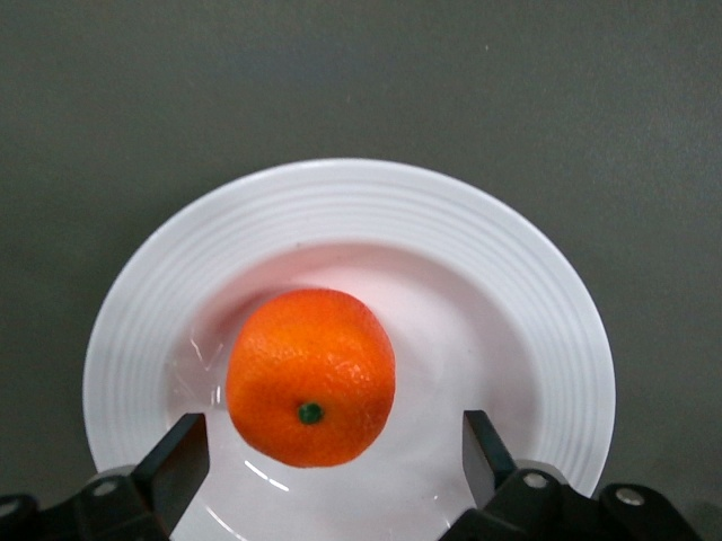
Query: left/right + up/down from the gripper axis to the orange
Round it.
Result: Left 1 centimeter / up 3 centimeters
